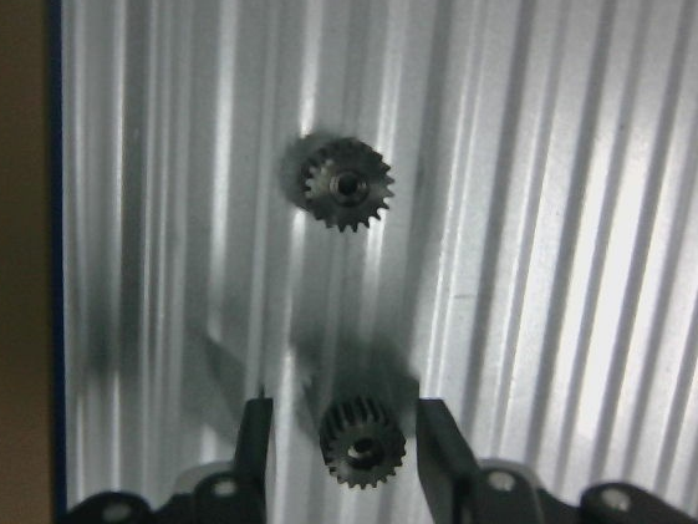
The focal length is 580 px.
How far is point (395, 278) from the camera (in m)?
0.155
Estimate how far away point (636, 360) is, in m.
0.164
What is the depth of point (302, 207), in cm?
15.0
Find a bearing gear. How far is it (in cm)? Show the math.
Pixel: (362, 442)
Opposite edges: (338, 403), (382, 481)
Apparent size = sqrt((382 - 338)^2 + (481 - 403)^2) = 90 px
Physical size: about 2.3 cm
Distance = focal length * physical size / apparent size = 580 * 2.3 / 90 = 14.8 cm
